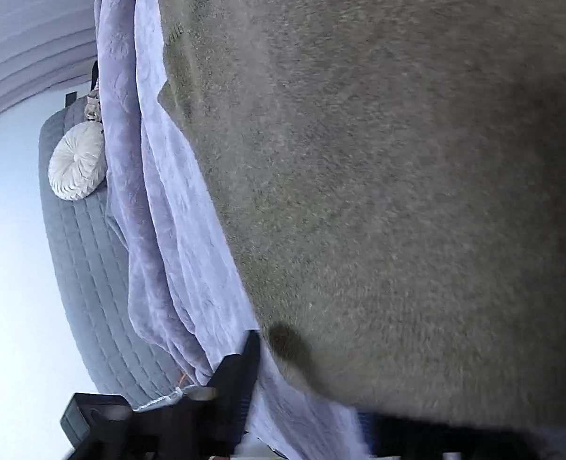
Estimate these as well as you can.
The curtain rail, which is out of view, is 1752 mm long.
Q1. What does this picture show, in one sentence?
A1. A close, sideways view of brown fabric lying on lavender plush bedding, with a grey quilted surface behind and dark gripper parts at the bottom.

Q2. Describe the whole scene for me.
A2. The view is tilted sideways, with a large piece of brown fuzzy fabric filling much of the right side over pale lavender plush bedding. Behind it are a grey quilted padded surface, a round pleated cushion and a pale wall. Blurry black gripper parts show along the bottom edge.

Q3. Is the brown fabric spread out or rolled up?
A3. Spread out

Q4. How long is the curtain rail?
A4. 1752 mm

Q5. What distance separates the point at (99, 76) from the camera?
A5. about 41 cm

